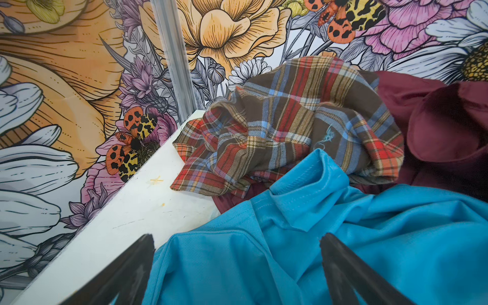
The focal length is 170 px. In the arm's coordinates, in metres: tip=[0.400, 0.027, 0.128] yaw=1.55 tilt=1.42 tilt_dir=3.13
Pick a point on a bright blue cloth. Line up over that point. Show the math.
Bright blue cloth: pixel (249, 258)
Where the gripper would land: (241, 297)
Offset right in the image ≈ 0.008 m
Offset up in the image ≈ 0.028 m
Image right, in the arm's axes = (cos(yaw), sin(yaw)) = (cos(1.55), sin(1.55)) = (0.021, 1.000)
Image up, in the arm's axes = (-sin(yaw), cos(yaw)) = (-1.000, 0.021)
Move = offset right · image right + offset up · image up = 0.008 · (0.021, 1.000) + 0.028 · (-1.000, 0.021) = (-0.028, 0.009) m
Goal = tip + move = (0.400, 0.027) + (-0.028, 0.009) = (0.372, 0.036) m
Distance to move = √((-0.028)² + 0.009²) = 0.029 m
Lined up already (within 0.02 m)? 0.029 ≥ 0.02, so no
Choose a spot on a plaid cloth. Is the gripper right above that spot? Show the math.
Plaid cloth: pixel (326, 109)
Where the gripper would land: (241, 297)
Offset right in the image ≈ 0.105 m
Offset up in the image ≈ 0.138 m
Image right, in the arm's axes = (cos(yaw), sin(yaw)) = (cos(1.55), sin(1.55)) = (0.021, 1.000)
Image up, in the arm's axes = (-sin(yaw), cos(yaw)) = (-1.000, 0.021)
Move = offset right · image right + offset up · image up = 0.105 · (0.021, 1.000) + 0.138 · (-1.000, 0.021) = (-0.136, 0.108) m
Goal = tip + move = (0.400, 0.027) + (-0.136, 0.108) = (0.264, 0.135) m
Distance to move = √((-0.136)² + 0.108²) = 0.174 m
Lined up (within 0.02 m)? 0.174 ≥ 0.02, so no
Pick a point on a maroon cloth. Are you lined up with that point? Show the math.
Maroon cloth: pixel (439, 113)
Where the gripper would land: (241, 297)
Offset right in the image ≈ 0.213 m
Offset up in the image ≈ 0.115 m
Image right, in the arm's axes = (cos(yaw), sin(yaw)) = (cos(1.55), sin(1.55)) = (0.021, 1.000)
Image up, in the arm's axes = (-sin(yaw), cos(yaw)) = (-1.000, 0.021)
Move = offset right · image right + offset up · image up = 0.213 · (0.021, 1.000) + 0.115 · (-1.000, 0.021) = (-0.111, 0.215) m
Goal = tip + move = (0.400, 0.027) + (-0.111, 0.215) = (0.289, 0.242) m
Distance to move = √((-0.111)² + 0.215²) = 0.242 m
Lined up (within 0.02 m)? 0.242 ≥ 0.02, so no
